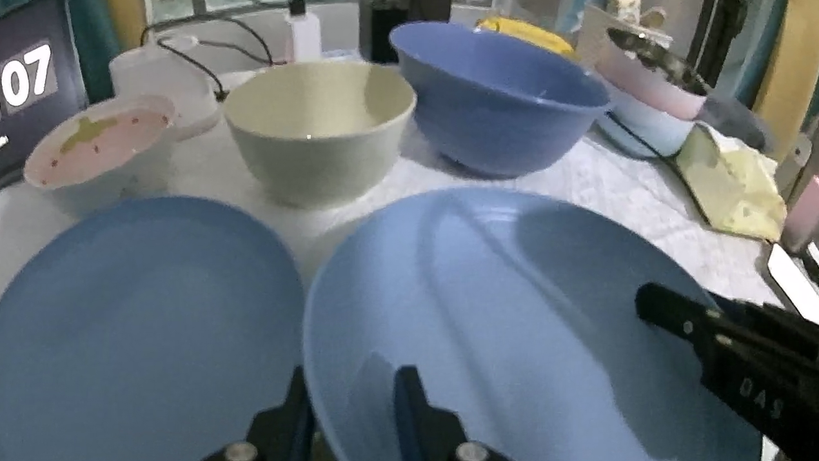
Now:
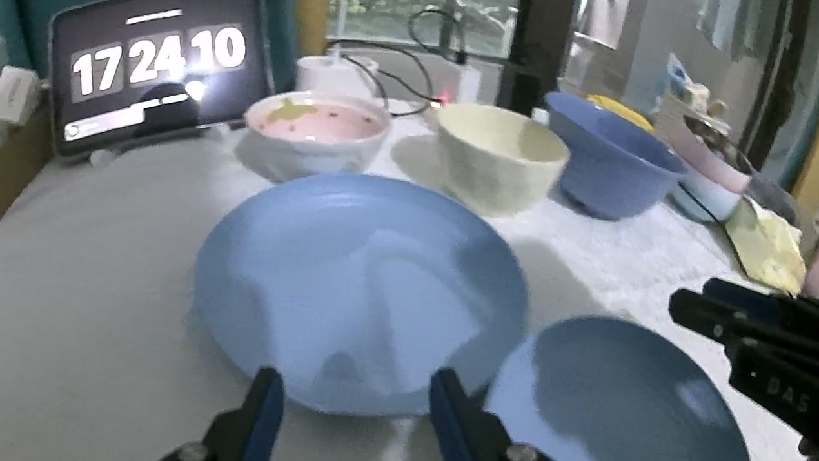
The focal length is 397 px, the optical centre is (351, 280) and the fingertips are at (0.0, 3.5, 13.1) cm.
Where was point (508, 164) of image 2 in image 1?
[307, 144]
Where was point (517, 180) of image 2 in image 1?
[332, 159]
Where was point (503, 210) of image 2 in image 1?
[334, 197]
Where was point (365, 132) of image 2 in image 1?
[142, 144]
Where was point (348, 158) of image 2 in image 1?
[120, 185]
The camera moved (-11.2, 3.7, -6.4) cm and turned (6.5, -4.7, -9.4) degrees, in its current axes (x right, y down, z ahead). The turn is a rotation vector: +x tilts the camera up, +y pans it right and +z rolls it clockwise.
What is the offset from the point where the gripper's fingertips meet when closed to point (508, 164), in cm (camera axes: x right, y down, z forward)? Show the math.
In image 1: (307, 144)
Lens distortion: too large to triangulate
Estimated depth: about 26.2 cm
Right of the camera: about 11.3 cm
Down from the camera: about -8.3 cm
Offset = (right, down, depth) - fingertips = (11.3, -8.3, 26.2) - (0.0, 3.5, 13.1) = (11.3, -11.8, 13.1) cm
Would the fingertips close on that exact spot? no
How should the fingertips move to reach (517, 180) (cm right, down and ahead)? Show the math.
In image 1: (332, 159)
Lens distortion: too large to triangulate
Estimated depth: about 27.2 cm
Right of the camera: about 12.4 cm
Down from the camera: about -7.5 cm
Offset = (right, down, depth) - fingertips = (12.4, -7.5, 27.2) - (0.0, 3.5, 13.1) = (12.4, -11.0, 14.1) cm
Would the fingertips close on that exact spot? no
